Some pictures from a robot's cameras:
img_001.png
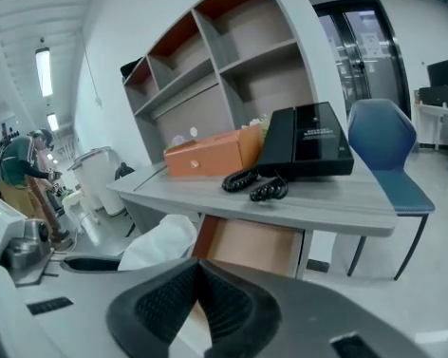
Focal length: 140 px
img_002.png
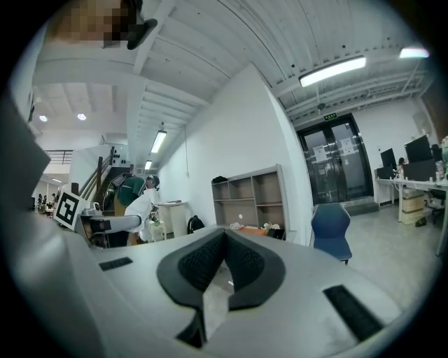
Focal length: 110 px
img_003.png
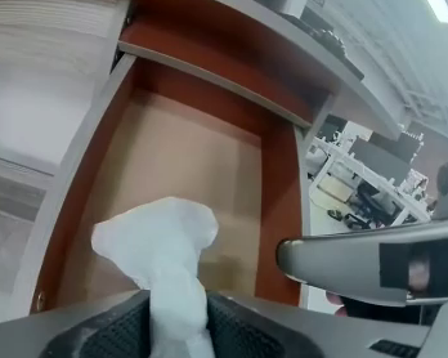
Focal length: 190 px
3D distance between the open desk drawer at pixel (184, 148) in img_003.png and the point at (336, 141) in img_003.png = 2.934 m.
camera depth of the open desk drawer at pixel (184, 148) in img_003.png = 0.198 m.
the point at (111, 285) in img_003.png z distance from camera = 0.121 m.
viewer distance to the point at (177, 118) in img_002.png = 2.163 m.
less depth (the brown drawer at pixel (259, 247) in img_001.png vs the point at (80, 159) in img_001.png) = The brown drawer at pixel (259, 247) in img_001.png.
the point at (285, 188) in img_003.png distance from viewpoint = 0.198 m.
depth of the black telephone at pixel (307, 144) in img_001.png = 0.184 m.
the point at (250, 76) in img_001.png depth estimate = 0.473 m.
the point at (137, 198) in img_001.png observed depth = 0.493 m.
